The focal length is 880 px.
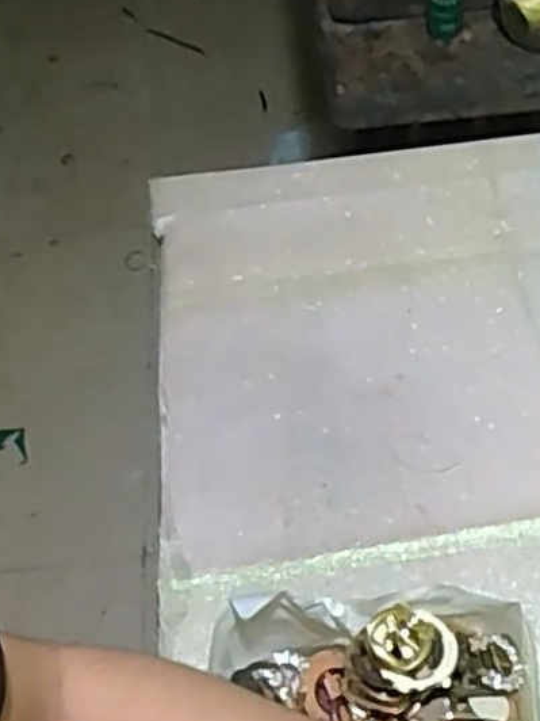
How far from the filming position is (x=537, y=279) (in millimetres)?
752

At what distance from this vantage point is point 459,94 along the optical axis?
0.93m

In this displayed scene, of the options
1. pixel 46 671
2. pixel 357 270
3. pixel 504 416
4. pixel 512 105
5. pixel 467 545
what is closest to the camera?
pixel 46 671

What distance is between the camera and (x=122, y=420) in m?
1.62

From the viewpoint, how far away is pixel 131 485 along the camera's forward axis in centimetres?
156.1

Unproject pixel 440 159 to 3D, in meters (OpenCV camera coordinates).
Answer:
(0.167, -0.196, 0.853)

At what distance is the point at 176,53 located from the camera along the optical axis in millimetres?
2411

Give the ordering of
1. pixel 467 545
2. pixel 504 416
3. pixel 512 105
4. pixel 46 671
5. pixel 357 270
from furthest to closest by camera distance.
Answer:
pixel 512 105 > pixel 357 270 > pixel 504 416 > pixel 467 545 > pixel 46 671

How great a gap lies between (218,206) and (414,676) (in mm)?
503

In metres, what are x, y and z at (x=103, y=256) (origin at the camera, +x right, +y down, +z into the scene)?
(-0.338, -0.211, 1.866)

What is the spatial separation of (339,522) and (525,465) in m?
0.15

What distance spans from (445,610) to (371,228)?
40.2 cm

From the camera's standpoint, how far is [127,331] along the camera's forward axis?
1.74 metres

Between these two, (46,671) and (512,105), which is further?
(512,105)

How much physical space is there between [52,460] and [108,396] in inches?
5.97

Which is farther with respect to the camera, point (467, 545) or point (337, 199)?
point (337, 199)

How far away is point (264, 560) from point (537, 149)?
492mm

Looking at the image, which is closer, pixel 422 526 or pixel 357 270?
pixel 422 526

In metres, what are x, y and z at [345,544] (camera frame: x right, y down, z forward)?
(0.055, 0.133, 0.625)

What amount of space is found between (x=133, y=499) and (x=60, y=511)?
0.410ft

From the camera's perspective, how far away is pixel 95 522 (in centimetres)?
153.7

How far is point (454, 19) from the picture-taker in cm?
95.7

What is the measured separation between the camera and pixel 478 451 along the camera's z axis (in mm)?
657
